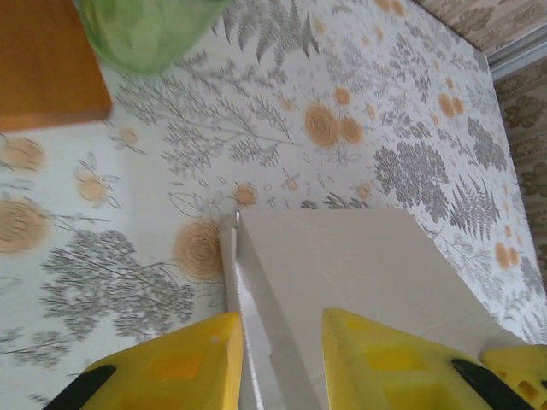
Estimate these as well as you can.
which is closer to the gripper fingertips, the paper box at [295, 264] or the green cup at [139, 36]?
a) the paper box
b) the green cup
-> a
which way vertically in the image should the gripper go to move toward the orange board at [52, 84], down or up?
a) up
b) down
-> a
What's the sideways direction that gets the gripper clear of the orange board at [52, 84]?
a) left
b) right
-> b
